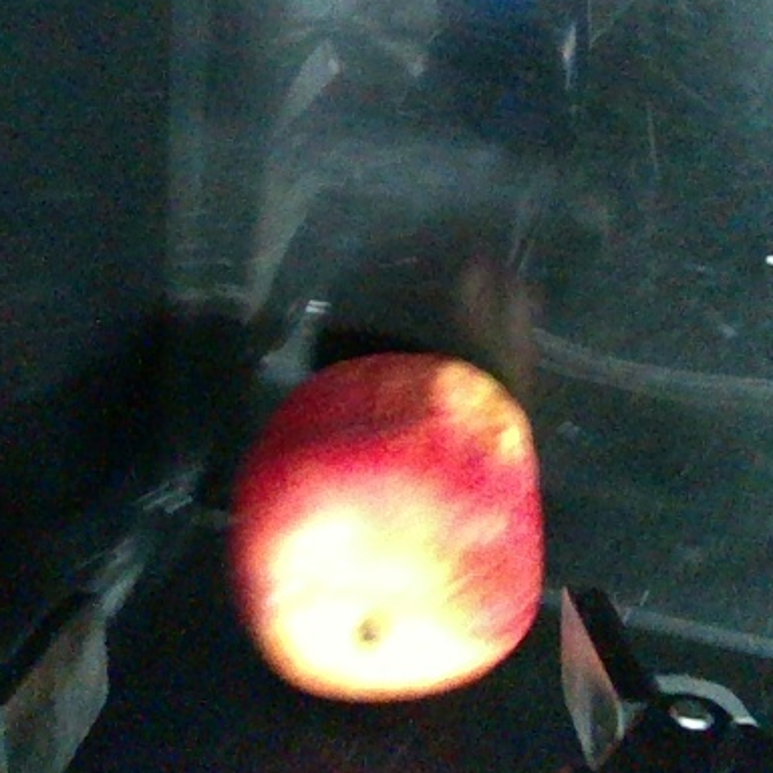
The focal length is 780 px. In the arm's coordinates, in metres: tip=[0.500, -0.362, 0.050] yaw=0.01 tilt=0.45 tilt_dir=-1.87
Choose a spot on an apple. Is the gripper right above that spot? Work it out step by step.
Apple: pixel (387, 534)
Spot straight below the gripper: (342, 588)
Error right in the image ≈ 0.009 m
Error up in the image ≈ 0.011 m
Image right, in the arm's axes = (cos(yaw), sin(yaw)) = (cos(0.01), sin(0.01)) = (1.000, 0.010)
Image up, in the arm's axes = (-sin(yaw), cos(yaw)) = (-0.010, 1.000)
Move = error right × image right + error up × image up = 0.009 × (1.000, 0.010) + 0.011 × (-0.010, 1.000) = (0.009, 0.011) m
Target = tip + move = (0.500, -0.362) + (0.009, 0.011) = (0.509, -0.351) m
Distance to move = √(0.009² + 0.011²) = 0.014 m
Lined up (within 0.02 m)? 0.014 < 0.02, so yes
